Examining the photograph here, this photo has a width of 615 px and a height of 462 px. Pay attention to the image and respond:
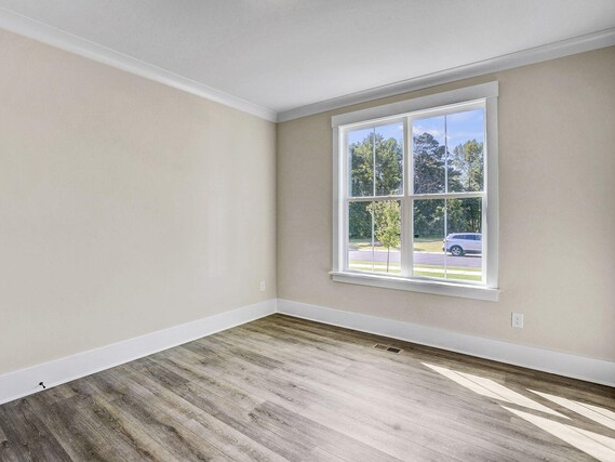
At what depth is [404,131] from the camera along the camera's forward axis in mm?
3529

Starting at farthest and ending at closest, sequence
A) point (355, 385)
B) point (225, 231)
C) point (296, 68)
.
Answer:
point (225, 231)
point (296, 68)
point (355, 385)

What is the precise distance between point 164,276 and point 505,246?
3110 mm

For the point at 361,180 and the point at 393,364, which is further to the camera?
the point at 361,180

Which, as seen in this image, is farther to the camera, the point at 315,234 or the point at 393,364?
the point at 315,234

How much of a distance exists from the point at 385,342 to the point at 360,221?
52.9 inches

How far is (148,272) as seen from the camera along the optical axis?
3.07 m

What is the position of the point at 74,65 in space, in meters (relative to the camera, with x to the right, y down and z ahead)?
(-1.80, -1.27, 2.55)

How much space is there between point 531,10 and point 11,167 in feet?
11.9

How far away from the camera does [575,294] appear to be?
2.67m

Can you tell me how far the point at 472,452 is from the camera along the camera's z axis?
5.86 feet

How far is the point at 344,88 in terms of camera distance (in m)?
3.54

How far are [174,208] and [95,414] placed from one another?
1.82 metres

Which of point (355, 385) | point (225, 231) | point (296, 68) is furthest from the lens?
point (225, 231)

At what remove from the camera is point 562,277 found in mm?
2722

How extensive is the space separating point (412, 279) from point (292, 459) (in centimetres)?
220

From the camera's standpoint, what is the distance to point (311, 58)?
2871 millimetres

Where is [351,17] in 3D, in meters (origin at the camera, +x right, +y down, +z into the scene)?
(0.30, -1.44, 2.28)

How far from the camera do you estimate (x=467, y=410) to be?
2.18 m

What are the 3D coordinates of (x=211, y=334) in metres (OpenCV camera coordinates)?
(-1.03, 1.11, 3.58)

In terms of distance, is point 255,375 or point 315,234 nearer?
point 255,375

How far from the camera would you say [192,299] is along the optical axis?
346 cm

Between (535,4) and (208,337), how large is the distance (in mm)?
3823
